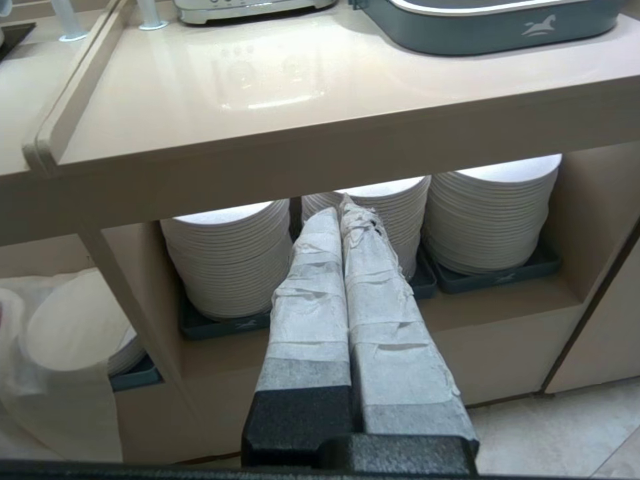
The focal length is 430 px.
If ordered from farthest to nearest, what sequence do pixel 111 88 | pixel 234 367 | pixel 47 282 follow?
1. pixel 47 282
2. pixel 234 367
3. pixel 111 88

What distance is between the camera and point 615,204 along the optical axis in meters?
0.756

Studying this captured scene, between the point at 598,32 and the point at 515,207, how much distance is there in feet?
0.978

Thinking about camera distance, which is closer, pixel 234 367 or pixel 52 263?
pixel 234 367

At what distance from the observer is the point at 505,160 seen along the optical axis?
58.2cm

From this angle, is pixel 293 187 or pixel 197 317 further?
pixel 197 317

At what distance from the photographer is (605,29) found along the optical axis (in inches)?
24.56

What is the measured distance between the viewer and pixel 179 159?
0.486m

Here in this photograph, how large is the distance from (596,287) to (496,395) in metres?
0.389

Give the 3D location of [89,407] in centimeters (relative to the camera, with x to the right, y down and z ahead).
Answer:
(-43.9, 31.8, 79.1)

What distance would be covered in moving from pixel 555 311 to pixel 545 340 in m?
0.101

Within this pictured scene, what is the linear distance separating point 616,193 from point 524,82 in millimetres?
354

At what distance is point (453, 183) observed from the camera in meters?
0.805

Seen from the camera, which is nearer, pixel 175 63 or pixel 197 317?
pixel 175 63

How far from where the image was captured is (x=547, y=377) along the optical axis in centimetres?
105.7

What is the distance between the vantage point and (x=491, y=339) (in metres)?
0.900

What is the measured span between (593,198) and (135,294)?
811mm

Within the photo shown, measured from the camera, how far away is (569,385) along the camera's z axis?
1086 millimetres

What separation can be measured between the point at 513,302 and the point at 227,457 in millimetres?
768

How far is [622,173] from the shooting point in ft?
2.392

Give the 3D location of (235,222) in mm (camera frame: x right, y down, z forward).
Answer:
(-140, -28, 703)

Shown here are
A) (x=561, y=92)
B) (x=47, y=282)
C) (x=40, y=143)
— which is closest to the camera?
(x=40, y=143)

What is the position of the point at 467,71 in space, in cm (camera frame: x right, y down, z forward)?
(19.2, -22.1, 56.8)
